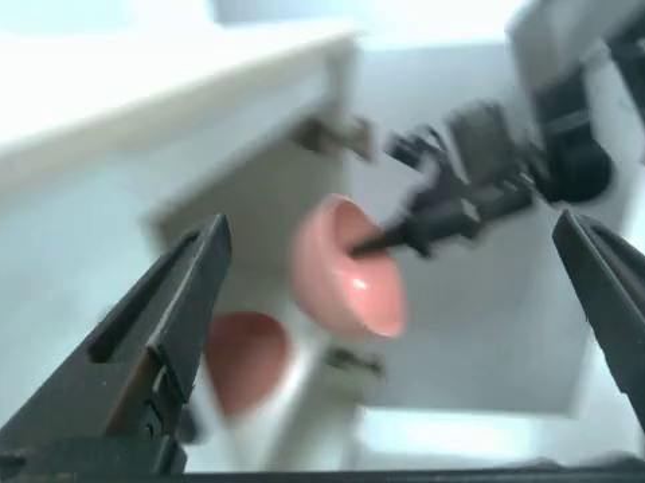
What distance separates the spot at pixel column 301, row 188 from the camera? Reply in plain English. The spot at pixel column 301, row 188 lies at roughly 61.2 cm from the camera.
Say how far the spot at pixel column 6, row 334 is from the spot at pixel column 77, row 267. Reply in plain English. The vector from the spot at pixel column 6, row 334 to the spot at pixel column 77, row 267 has a length of 3.9 cm.
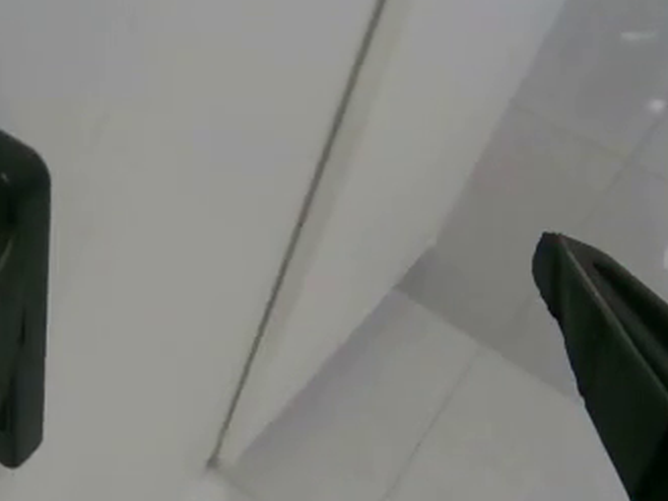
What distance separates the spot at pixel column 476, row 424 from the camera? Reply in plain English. The spot at pixel column 476, row 424 lies at roughly 106.3 cm from the camera.
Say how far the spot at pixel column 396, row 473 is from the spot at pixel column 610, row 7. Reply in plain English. The vector from the spot at pixel column 396, row 473 to the spot at pixel column 610, row 7 has a length of 66.2 cm.
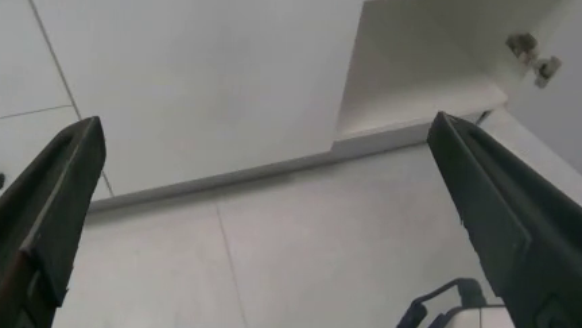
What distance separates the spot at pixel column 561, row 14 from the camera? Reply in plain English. The spot at pixel column 561, row 14 lies at roughly 74.6 cm from the camera.
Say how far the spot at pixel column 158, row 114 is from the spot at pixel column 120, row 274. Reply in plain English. The vector from the spot at pixel column 158, row 114 to the spot at pixel column 120, row 274 has a length of 31.0 cm.
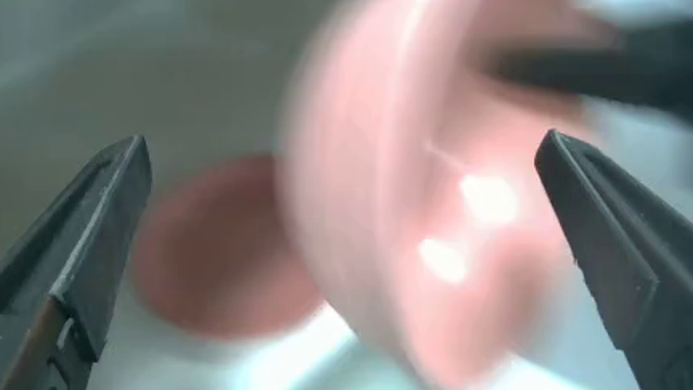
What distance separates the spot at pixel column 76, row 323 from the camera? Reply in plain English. The spot at pixel column 76, row 323 lies at roughly 8.4 cm from the camera.
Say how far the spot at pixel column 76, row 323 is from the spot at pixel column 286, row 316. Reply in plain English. The vector from the spot at pixel column 76, row 323 to the spot at pixel column 286, row 316 has a length of 25.7 cm.
